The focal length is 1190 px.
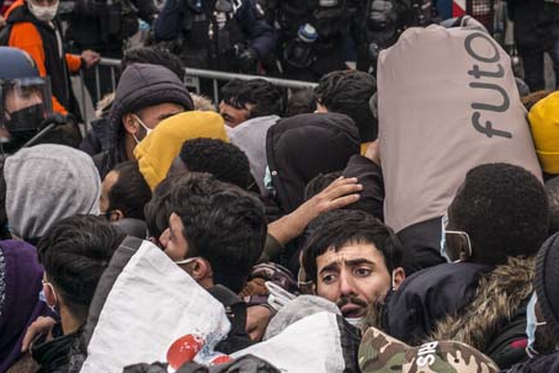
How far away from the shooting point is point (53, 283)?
11.4 feet

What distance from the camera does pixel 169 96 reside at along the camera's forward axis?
5.18m

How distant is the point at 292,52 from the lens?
810 cm

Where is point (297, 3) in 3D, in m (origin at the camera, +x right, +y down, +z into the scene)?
(0.12, -1.23, 7.96)

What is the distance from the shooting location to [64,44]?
26.4 ft

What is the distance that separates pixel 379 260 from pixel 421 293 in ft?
1.15

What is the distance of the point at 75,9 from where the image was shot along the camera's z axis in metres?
8.58

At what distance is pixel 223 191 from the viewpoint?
11.7ft

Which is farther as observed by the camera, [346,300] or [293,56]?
[293,56]

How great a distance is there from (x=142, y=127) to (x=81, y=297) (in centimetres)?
181

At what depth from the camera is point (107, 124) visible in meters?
5.80

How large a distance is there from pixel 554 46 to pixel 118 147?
16.5 ft

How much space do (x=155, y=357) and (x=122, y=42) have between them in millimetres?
6308

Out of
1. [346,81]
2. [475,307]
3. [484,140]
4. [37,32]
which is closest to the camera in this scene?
[475,307]

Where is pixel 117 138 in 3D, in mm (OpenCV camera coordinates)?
(-708, -213, 5342)

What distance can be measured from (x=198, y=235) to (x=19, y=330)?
74cm

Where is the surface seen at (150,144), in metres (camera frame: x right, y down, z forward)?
(-0.49, -0.16, 4.65)

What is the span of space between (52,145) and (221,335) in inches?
72.6

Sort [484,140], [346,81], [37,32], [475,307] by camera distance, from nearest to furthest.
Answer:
[475,307], [484,140], [346,81], [37,32]

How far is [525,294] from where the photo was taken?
3149 mm

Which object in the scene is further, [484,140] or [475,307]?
[484,140]

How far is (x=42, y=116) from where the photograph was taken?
6.11 m
